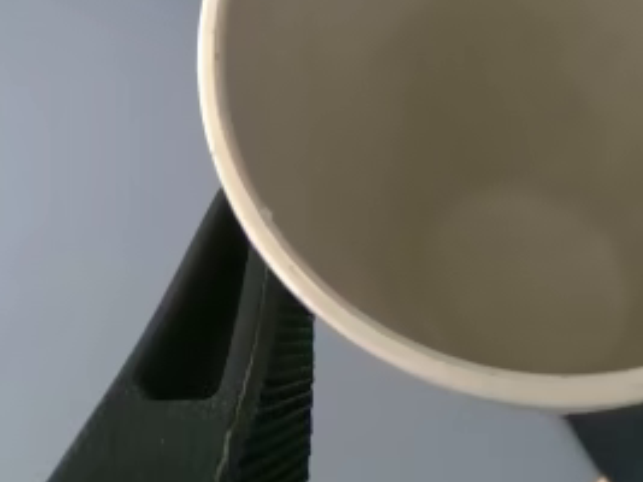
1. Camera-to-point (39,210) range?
Its depth is about 31 centimeters.
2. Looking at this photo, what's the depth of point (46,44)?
34 centimeters.
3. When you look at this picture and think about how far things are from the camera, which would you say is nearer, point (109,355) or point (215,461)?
Should be point (215,461).
